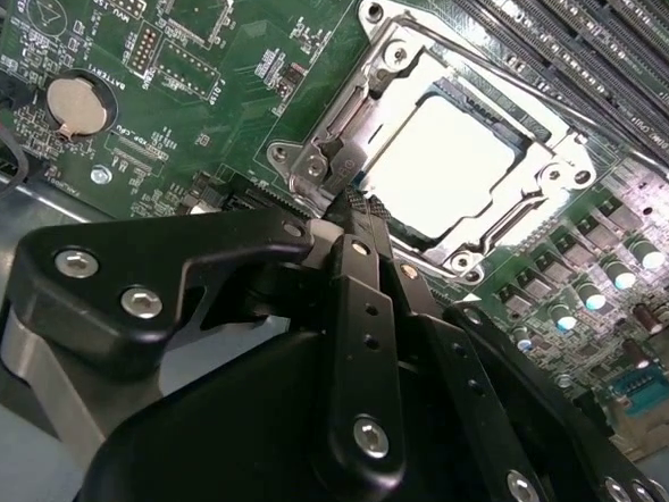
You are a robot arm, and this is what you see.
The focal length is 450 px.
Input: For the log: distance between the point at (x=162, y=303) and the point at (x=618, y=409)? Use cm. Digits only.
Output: 23.8
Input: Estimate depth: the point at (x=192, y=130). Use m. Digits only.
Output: 0.157
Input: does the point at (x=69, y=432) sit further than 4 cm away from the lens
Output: yes
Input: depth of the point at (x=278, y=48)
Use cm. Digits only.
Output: 14.1
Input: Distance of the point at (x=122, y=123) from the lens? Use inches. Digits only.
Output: 6.2
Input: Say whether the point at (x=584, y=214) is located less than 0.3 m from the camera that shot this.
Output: yes
